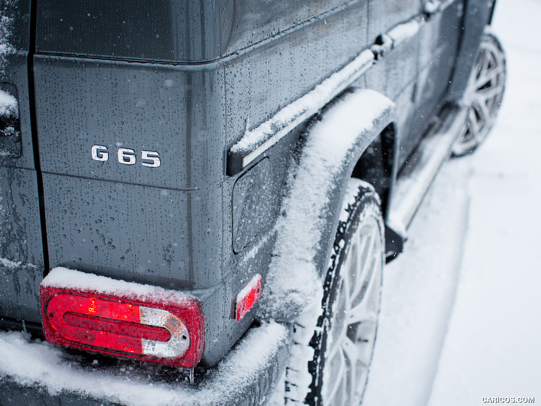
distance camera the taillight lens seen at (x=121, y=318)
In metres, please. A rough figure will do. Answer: Estimated at 1.45 metres.
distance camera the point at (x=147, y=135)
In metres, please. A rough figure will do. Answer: Estimated at 1.35 metres.
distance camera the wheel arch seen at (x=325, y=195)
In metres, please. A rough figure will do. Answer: Estimated at 1.71 metres.
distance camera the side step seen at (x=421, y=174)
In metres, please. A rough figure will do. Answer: Estimated at 2.78 metres.
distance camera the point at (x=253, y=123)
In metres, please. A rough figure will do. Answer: Estimated at 1.47 metres.
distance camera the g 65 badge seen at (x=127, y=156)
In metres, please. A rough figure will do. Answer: Estimated at 1.37 metres.
